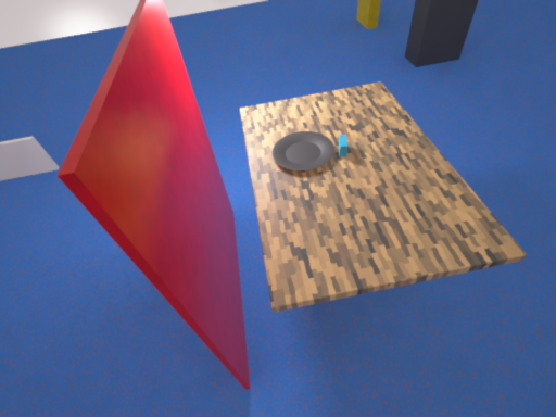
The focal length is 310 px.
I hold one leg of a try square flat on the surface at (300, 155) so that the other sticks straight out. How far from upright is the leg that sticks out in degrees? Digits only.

0

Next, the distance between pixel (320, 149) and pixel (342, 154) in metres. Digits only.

0.08

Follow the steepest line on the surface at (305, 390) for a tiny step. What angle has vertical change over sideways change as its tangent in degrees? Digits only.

0

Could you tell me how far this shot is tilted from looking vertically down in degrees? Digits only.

42

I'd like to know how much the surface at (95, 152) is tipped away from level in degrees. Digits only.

90

